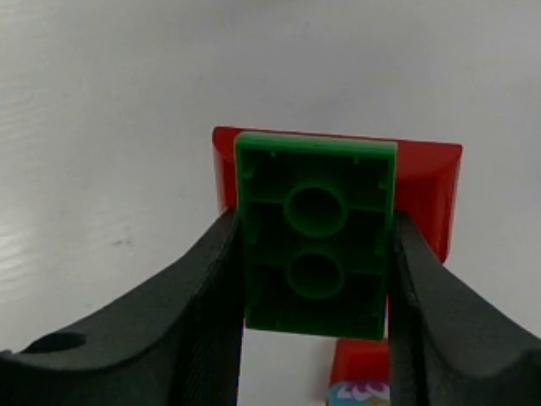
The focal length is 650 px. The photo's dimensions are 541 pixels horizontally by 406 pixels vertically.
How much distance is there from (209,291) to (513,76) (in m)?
0.316

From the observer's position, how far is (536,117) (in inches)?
14.64

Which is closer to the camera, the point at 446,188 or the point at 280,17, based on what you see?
the point at 446,188

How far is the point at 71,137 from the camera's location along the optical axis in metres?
0.305

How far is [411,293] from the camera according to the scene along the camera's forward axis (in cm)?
9.7

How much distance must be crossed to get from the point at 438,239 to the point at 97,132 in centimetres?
19.7

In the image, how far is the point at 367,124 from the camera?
0.343 m

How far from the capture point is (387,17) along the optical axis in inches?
12.92

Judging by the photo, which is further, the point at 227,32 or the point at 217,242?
the point at 227,32

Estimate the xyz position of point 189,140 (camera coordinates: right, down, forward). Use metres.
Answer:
(-0.038, -0.031, 0.320)

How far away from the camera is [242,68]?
316mm

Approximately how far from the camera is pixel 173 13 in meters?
0.300

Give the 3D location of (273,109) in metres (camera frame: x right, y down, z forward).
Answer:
(0.002, -0.048, 0.326)

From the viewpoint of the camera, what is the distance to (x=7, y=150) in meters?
0.299

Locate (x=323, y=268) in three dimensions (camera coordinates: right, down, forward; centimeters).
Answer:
(0.9, 1.1, 10.6)

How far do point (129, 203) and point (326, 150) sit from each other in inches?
8.37

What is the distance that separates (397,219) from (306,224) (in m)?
0.023

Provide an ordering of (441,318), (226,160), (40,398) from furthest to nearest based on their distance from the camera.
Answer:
(226,160), (441,318), (40,398)

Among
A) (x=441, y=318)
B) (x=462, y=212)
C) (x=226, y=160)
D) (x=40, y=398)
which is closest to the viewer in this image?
(x=40, y=398)

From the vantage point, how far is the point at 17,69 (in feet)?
0.952

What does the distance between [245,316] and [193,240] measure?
0.820ft

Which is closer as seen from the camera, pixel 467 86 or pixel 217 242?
pixel 217 242
